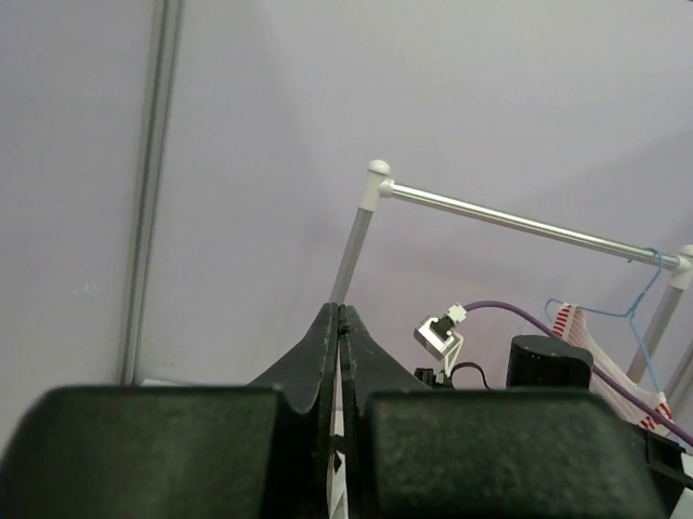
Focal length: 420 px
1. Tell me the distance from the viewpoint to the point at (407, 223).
79.0 centimetres
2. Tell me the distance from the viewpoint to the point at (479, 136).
74.8 centimetres
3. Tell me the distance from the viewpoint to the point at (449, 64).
70.4 centimetres
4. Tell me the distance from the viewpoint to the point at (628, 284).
87.3 centimetres
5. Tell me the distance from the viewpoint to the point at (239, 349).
85.2 centimetres
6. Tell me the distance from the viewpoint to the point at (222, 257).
78.5 centimetres
